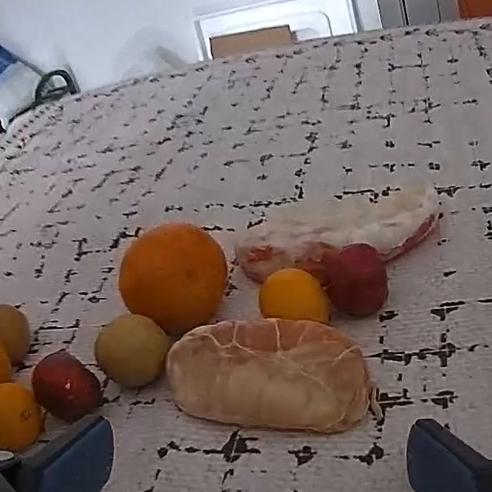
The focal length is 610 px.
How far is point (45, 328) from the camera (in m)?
0.262
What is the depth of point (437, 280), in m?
0.219
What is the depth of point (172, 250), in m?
0.227
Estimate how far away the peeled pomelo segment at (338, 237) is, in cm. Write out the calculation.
True size: about 8.1 cm
Edges: (236, 252), (438, 223)
Size in pixels = sqrt((438 - 236)^2 + (252 - 223)^2) = 204 px
Depth = focal length * true size / size in pixels = 610 * 8.1 / 204 = 24.2 cm
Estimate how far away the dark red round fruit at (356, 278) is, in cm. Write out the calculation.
True size: about 2.5 cm
Edges: (355, 244), (359, 316)
Size in pixels = sqrt((359 - 355)^2 + (316 - 244)^2) = 72 px
Depth = focal length * true size / size in pixels = 610 * 2.5 / 72 = 21.2 cm
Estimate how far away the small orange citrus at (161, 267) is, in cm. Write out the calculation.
True size: about 4.2 cm
Edges: (128, 248), (221, 302)
Size in pixels = sqrt((221 - 128)^2 + (302 - 248)^2) = 108 px
Depth = focal length * true size / size in pixels = 610 * 4.2 / 108 = 23.7 cm
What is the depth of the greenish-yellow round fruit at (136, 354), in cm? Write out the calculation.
True size: about 2.6 cm
Edges: (107, 324), (158, 376)
Size in pixels = sqrt((158 - 107)^2 + (376 - 324)^2) = 73 px
Depth = focal length * true size / size in pixels = 610 * 2.6 / 73 = 21.7 cm
